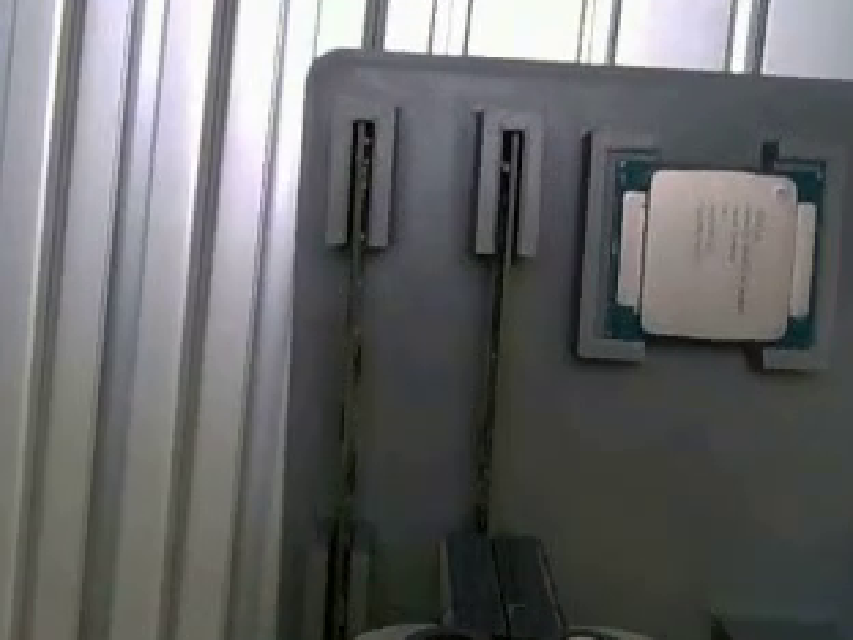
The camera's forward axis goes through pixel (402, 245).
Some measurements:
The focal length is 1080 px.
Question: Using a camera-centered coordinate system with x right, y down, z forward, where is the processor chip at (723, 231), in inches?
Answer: (3.1, -0.1, 10.5)

